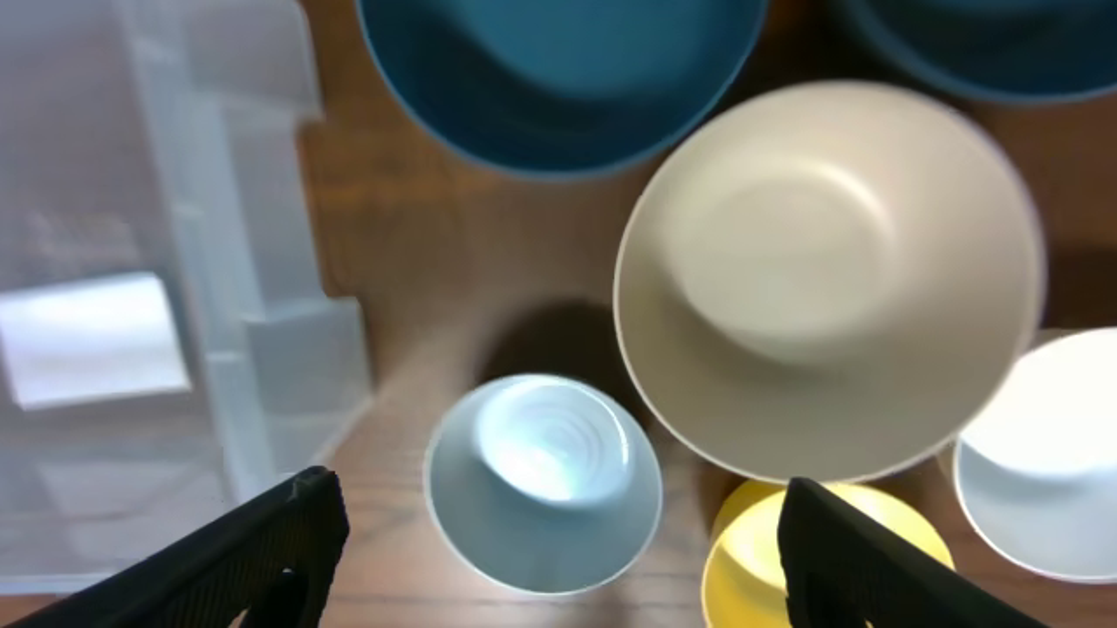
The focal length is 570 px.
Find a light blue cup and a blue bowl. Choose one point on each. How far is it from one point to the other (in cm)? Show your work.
Light blue cup: at (541, 473), depth ≈ 33.0 cm
Blue bowl: at (555, 86), depth ≈ 28.6 cm
Offset in the image plane ≈ 20.9 cm
Depth offset = 33.0 − 28.6 = 4.4 cm
Distance = √(offset in the image plane² + depth offset²) = √(20.9² + 4.4²) = 21.4 cm
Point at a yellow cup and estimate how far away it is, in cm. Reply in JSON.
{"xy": [742, 576], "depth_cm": 32.3}
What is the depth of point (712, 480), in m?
0.318
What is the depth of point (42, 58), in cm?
31.0
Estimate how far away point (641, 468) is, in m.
0.311
